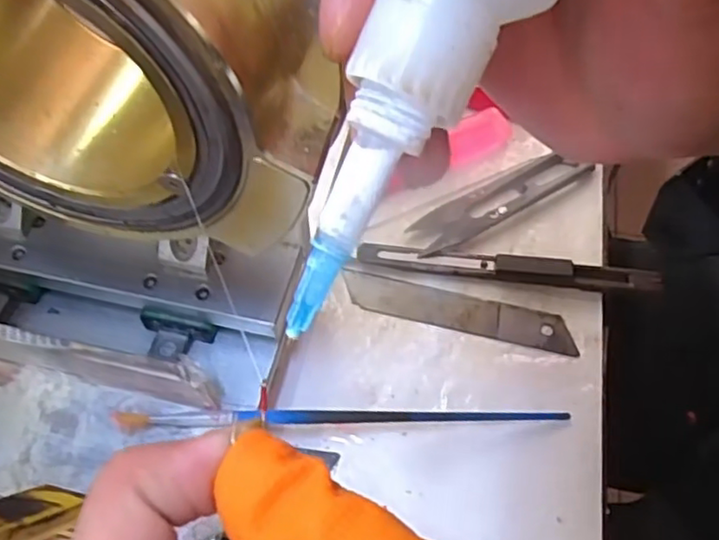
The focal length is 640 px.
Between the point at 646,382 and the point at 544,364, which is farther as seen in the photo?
the point at 646,382

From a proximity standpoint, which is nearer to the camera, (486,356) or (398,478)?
(398,478)

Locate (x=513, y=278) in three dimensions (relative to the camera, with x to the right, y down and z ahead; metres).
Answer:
(0.066, 0.004, 0.276)

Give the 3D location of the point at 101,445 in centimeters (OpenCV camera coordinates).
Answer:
(-8.7, 5.9, 21.7)

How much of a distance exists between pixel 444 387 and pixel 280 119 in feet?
0.48

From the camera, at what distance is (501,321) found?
0.27 m

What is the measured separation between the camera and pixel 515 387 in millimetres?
256

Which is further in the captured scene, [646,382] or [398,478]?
[646,382]

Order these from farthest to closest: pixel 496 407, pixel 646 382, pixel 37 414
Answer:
pixel 646 382 → pixel 496 407 → pixel 37 414

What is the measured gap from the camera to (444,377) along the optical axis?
25.8 centimetres

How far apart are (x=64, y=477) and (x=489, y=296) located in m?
0.18

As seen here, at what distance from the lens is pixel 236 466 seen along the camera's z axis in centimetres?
10.4

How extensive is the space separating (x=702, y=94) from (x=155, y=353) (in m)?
0.19

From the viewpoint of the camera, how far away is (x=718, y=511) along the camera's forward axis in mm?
337

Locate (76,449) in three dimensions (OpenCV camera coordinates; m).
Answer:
(-0.095, 0.060, 0.217)

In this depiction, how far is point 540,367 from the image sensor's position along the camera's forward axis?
0.26 meters

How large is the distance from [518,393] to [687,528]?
166 mm

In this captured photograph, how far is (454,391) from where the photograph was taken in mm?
255

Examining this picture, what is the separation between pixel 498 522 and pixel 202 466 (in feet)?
0.51

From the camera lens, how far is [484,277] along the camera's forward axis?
0.28m

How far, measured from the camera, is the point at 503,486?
0.775ft

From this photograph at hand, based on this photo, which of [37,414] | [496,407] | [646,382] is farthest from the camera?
[646,382]

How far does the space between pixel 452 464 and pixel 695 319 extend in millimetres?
236
